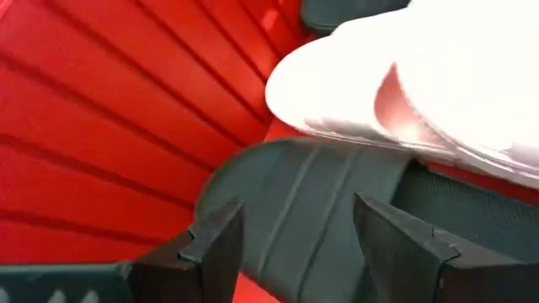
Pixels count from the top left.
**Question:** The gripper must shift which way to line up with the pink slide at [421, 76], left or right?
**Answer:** Right

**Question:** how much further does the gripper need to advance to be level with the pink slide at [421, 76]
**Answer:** Approximately 2.0 in

